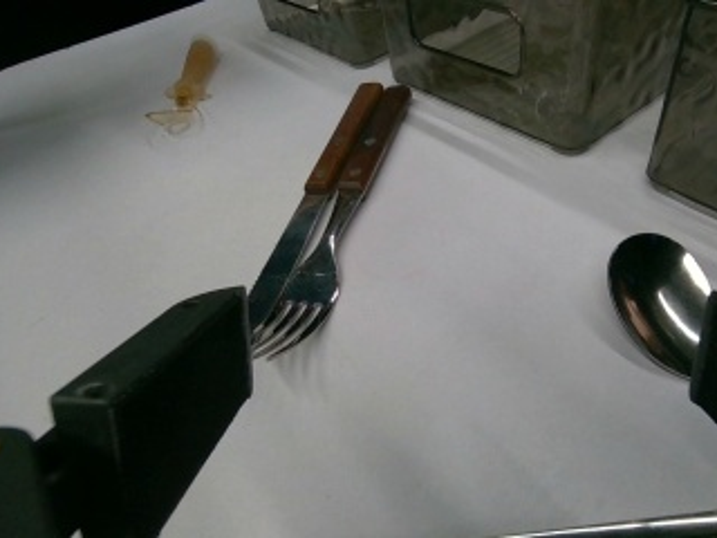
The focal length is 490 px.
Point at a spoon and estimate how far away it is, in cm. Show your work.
Location: (659, 290)
Opposite edges: (630, 331), (700, 271)
Size in pixels = √((700 - 630)² + (331 - 271)²) = 92 px
Real size ≈ 3.2 cm
Distance = focal length × real size / size in pixels = 490 × 3.2 / 92 = 17.0 cm
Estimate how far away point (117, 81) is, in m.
0.395
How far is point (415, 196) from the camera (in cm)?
23.5
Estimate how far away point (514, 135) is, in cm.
25.8
